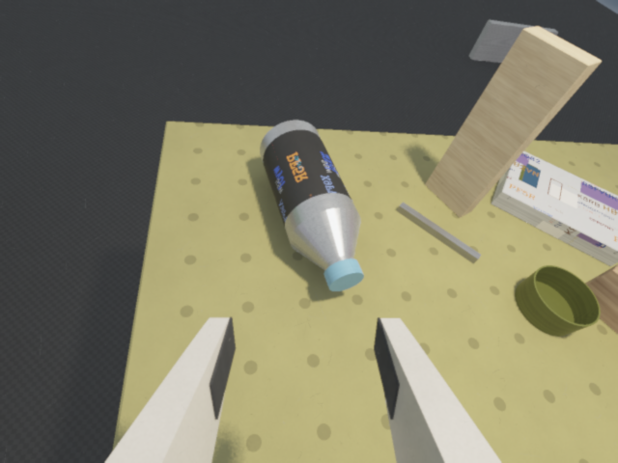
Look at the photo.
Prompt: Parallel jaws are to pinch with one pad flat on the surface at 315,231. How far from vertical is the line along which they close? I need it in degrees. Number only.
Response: 50

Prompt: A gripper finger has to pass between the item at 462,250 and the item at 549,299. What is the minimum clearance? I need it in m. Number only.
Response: 0.05

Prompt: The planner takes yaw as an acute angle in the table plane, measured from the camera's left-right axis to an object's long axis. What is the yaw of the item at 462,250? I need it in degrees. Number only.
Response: 40

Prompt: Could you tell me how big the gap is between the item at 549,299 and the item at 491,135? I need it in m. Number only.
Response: 0.09

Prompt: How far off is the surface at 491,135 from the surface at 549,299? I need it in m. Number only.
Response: 0.17

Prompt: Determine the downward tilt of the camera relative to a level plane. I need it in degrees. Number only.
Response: 52

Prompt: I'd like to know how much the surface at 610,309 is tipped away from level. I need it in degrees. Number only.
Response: 90

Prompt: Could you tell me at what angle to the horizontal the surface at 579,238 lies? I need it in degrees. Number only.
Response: 89

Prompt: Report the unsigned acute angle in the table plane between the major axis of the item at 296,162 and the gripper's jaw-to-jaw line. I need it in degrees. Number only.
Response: 72

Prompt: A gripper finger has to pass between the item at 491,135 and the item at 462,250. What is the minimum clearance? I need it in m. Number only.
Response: 0.04

